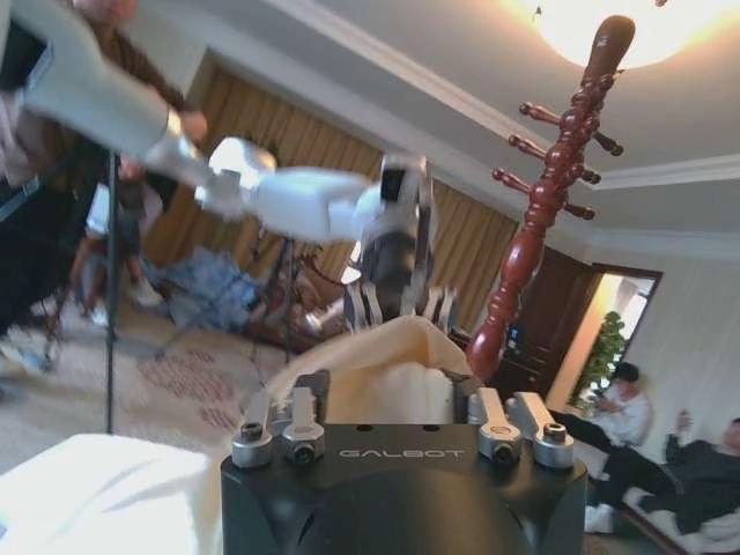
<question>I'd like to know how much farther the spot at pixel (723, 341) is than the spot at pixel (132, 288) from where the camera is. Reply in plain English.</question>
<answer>Roughly 0.46 m.</answer>
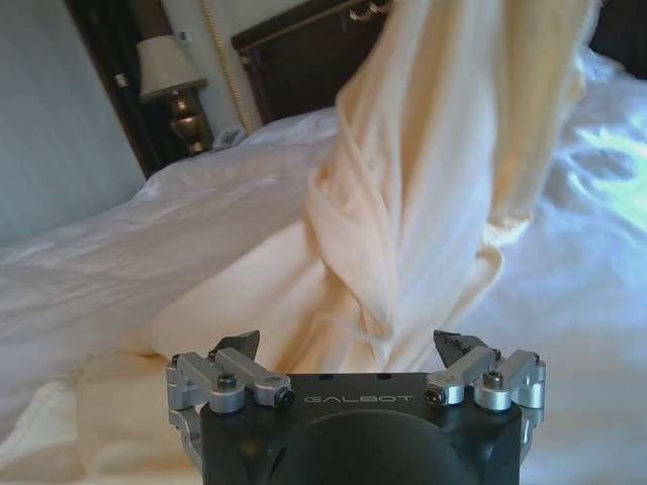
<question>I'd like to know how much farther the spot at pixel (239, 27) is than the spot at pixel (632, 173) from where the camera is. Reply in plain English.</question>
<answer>Roughly 1.74 m.</answer>
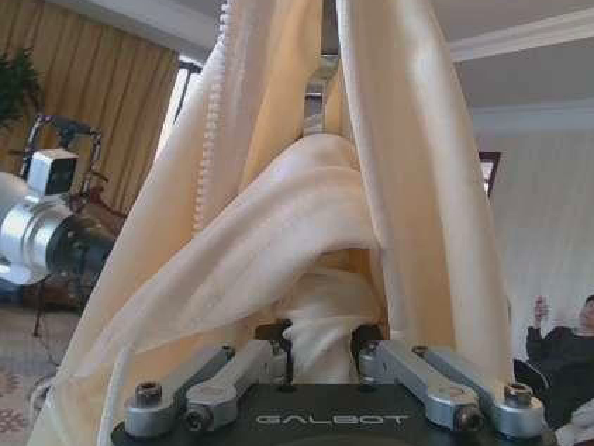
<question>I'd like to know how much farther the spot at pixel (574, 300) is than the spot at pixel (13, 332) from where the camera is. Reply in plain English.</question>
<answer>Roughly 0.81 m.</answer>
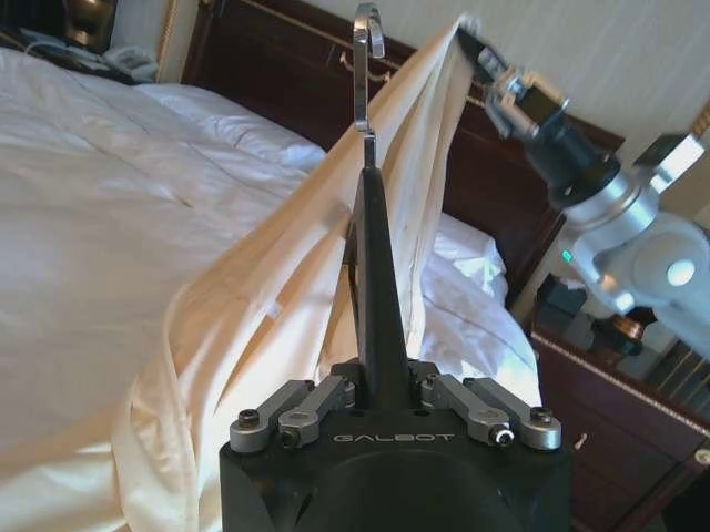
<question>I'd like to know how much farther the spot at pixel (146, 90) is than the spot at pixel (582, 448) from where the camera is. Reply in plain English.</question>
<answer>Roughly 0.37 m.</answer>
